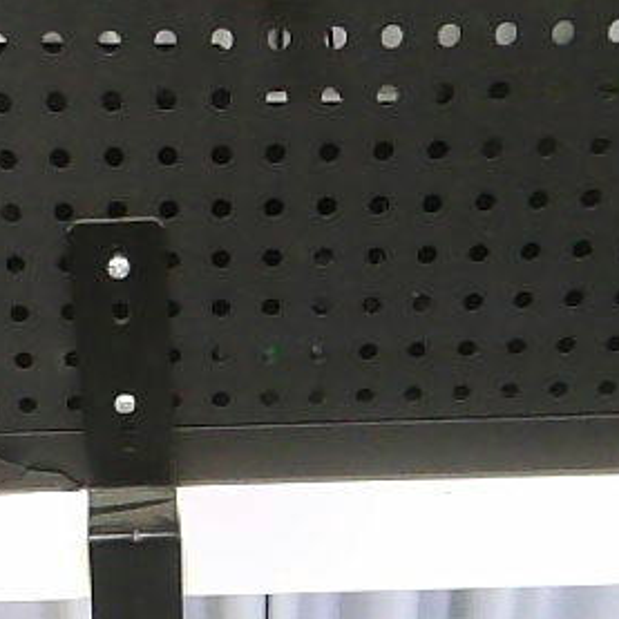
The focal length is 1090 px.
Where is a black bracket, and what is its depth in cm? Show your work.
Location: (115, 255)
Edge pixels: (87, 448), (170, 444)
Span in pixels = √((170 − 87)² + (448 − 444)²) = 83 px
True span ≈ 2.8 cm
Depth = focal length × true span ÷ span in pixels = 1090 × 2.8 ÷ 83 = 36.8 cm
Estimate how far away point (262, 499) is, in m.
0.373
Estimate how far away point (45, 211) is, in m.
0.332
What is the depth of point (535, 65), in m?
0.316
